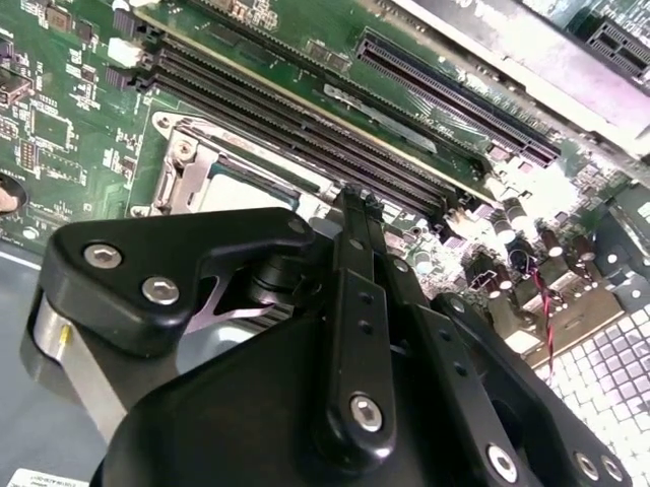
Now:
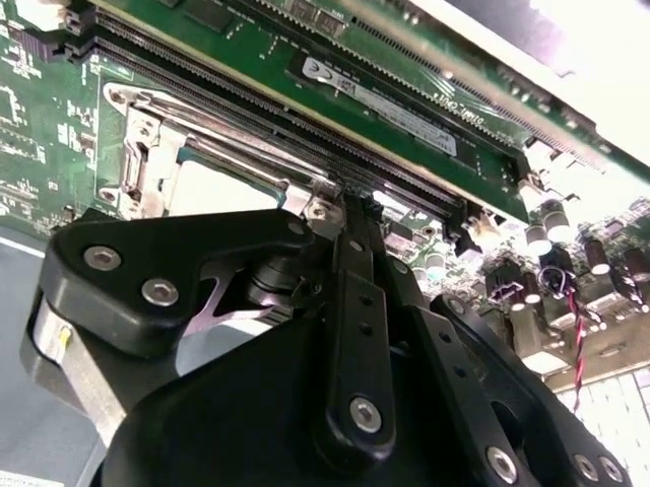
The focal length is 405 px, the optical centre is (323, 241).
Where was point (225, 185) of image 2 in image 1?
[247, 195]
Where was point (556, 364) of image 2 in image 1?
[530, 342]
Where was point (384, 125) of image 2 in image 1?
[383, 130]
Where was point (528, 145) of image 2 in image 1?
[488, 151]
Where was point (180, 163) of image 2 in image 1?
[210, 178]
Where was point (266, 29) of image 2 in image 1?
[294, 64]
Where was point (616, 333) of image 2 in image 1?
[576, 308]
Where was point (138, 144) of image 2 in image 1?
[175, 163]
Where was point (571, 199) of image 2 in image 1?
[525, 195]
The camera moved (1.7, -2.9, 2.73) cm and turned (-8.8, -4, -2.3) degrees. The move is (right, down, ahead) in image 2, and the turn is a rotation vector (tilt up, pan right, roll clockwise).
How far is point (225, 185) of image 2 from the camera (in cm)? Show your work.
In image 1: (247, 195)
Lens distortion: small
Corrected for the turn = (247, 195) rotated by (8.8, 4, 2.3) degrees = (277, 129)
Disparity in y = 129 - 185 = -56 px
Pixels from centre = 129 - 241 = -112 px
Depth = (focal length · move down - pixels from centre · move ahead) / disparity = (405 · (-2.9) - (-112) · 2.73) / (-56) = (-1174.5 - (-305.76)) / (-56) = -868.74 / (-56) = 15.5 cm
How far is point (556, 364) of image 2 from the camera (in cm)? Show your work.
In image 1: (530, 342)
Lens distortion: small
Corrected for the turn = (530, 342) rotated by (8.8, 4, 2.3) degrees = (557, 289)
Disparity in y = 289 - 364 = -75 px
Pixels from centre = 289 - 241 = 48 px
Depth = (focal length · move down - pixels from centre · move ahead) / disparity = (405 · (-2.9) - 48 · 2.73) / (-75) = (-1174.5 - 131.04) / (-75) = -1305.54 / (-75) = 17.4 cm
